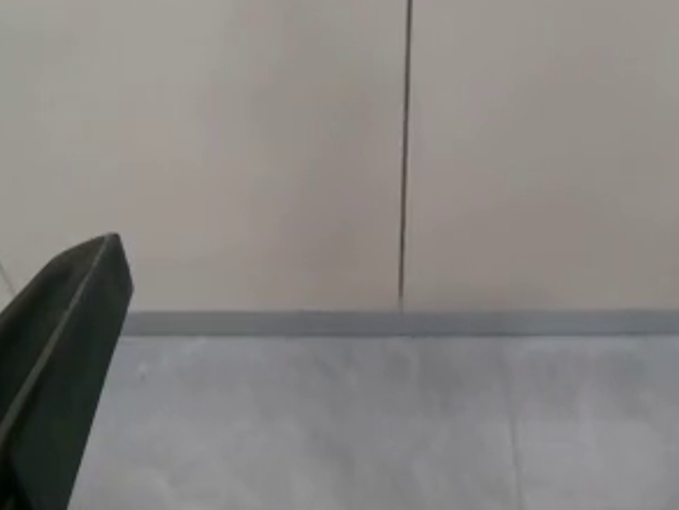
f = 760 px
distance from camera to the spot at pixel <251, 430> - 0.78 meters.
proximity winner the spot at pixel <198, 360> vs the spot at pixel <531, 246> - The spot at pixel <531, 246>.
line length the spot at pixel <251, 430> to the spot at pixel <466, 425> - 0.23 meters.
the spot at pixel <668, 239> z distance from camera - 0.70 meters.
3D distance between the spot at pixel <629, 439> and the spot at pixel <198, 360> - 0.47 meters.
sensor-to-spot at pixel <466, 425> distance - 0.79 meters.
